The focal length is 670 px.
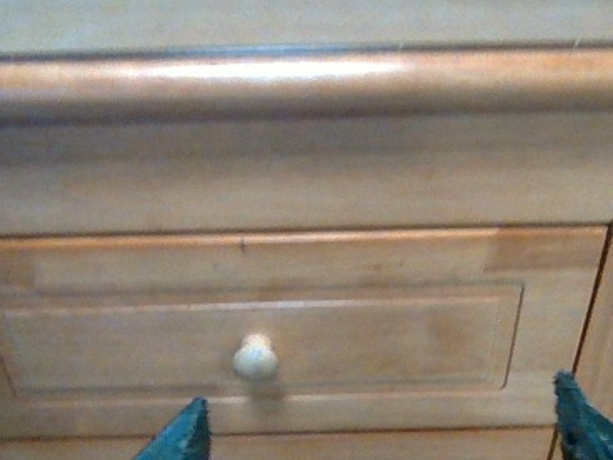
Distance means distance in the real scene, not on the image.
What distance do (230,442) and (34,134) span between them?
224 mm

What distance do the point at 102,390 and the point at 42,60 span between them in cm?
19.9

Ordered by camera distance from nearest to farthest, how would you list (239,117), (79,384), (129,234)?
(239,117) < (129,234) < (79,384)

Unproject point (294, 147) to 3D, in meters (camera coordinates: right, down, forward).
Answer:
(-0.006, -0.037, 0.305)

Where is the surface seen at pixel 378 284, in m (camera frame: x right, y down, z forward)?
(0.038, 0.029, 0.349)

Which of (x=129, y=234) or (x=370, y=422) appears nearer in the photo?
(x=129, y=234)

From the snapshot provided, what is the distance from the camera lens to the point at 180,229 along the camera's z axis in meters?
0.33

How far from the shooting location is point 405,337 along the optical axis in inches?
14.49

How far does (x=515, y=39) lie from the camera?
0.29 m

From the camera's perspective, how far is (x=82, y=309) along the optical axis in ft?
1.17

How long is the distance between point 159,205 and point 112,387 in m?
0.13

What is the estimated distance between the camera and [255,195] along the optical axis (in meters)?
0.32

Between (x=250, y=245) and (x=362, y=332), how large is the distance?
82 millimetres

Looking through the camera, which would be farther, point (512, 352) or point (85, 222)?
point (512, 352)

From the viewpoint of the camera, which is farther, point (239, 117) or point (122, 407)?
point (122, 407)

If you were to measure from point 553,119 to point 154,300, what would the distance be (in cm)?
21.9

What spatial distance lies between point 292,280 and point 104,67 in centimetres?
13.9

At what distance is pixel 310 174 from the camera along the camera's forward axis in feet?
1.03

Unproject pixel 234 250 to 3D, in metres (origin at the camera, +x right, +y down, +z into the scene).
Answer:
(-0.037, 0.011, 0.337)

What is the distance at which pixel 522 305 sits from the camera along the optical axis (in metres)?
0.36

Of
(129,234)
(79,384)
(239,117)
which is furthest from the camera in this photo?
(79,384)

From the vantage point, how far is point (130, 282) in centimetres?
34.8

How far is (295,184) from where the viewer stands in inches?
12.45
